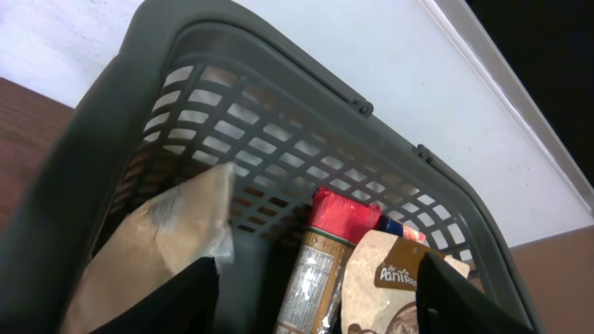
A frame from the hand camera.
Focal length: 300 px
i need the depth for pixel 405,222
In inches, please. Approximately 15.9in.
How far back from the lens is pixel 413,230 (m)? Around 0.388m.
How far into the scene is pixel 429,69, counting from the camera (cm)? 32.3cm or so.
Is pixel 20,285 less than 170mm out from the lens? yes
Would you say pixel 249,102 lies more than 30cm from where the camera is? no
